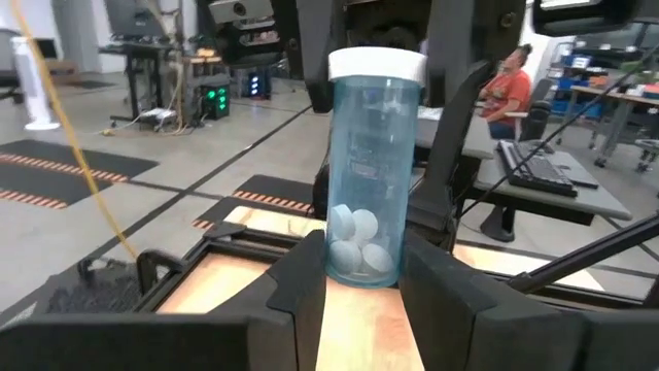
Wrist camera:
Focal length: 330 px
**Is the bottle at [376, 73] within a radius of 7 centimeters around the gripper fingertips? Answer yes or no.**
Yes

